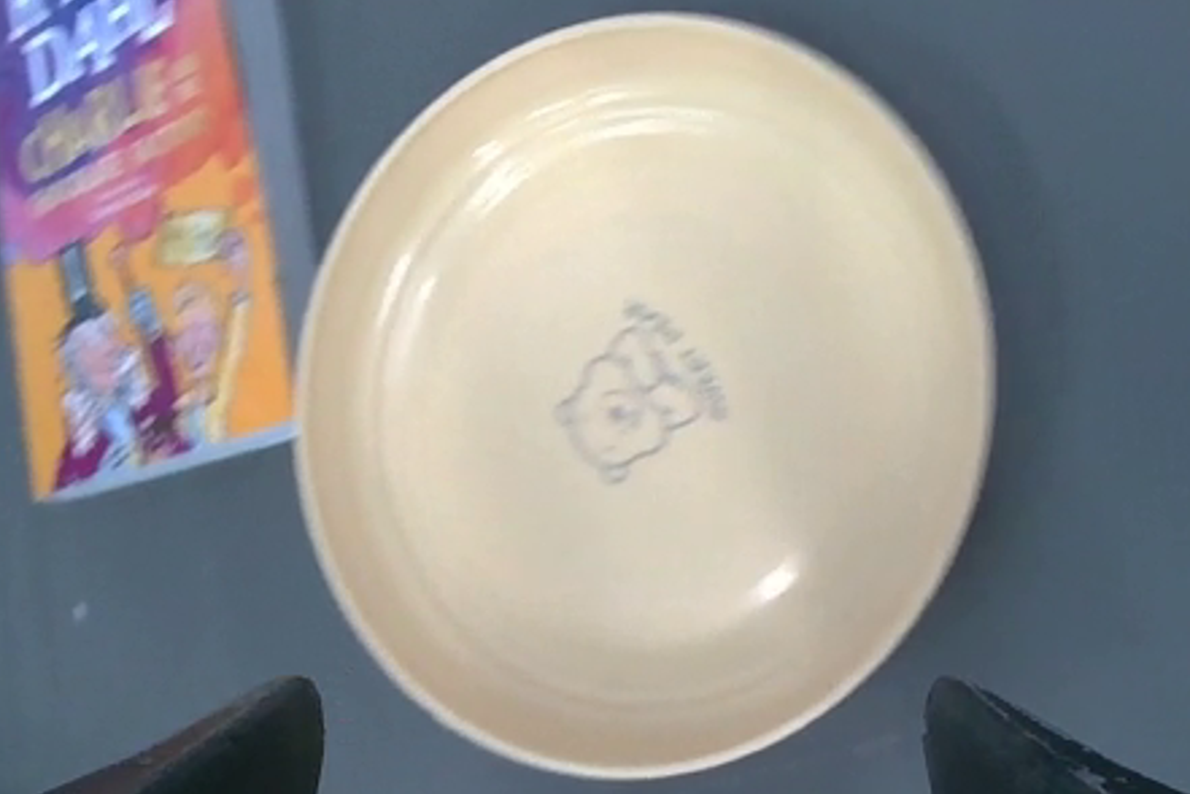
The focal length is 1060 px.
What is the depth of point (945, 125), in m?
0.27
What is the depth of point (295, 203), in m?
0.34
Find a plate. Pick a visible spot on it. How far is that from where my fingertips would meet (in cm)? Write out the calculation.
Where the fingertips would meet: at (620, 698), depth: about 14.9 cm
Plate: at (648, 384), depth: about 29.5 cm
Ahead = object depth - fingertip depth = 29.5 - 14.9 = 14.6 cm
Right of the fingertips: about 0.4 cm
Down from the fingertips: about -6.7 cm
Total distance = sqrt(ahead^2 + right^2 + down^2) = sqrt(14.6^2 + 0.4^2 + (-6.7)^2) = 16.1 cm
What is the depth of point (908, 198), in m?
0.25
